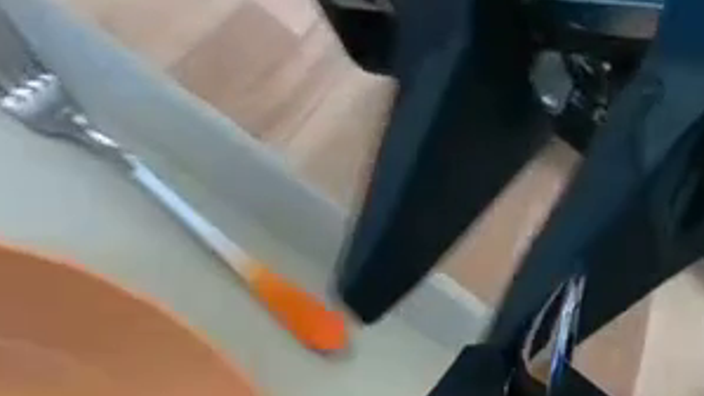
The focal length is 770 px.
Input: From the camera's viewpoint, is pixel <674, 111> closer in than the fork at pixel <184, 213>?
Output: yes
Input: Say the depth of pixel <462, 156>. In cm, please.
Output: Somewhere near 15.7 cm.
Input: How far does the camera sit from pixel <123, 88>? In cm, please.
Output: Depth: 34.5 cm.
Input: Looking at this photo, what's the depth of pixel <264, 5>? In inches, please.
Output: Estimated at 17.2 in.
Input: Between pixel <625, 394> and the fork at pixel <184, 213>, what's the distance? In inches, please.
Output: Best guess: 10.0 in.
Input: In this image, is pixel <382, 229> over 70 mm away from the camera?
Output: yes
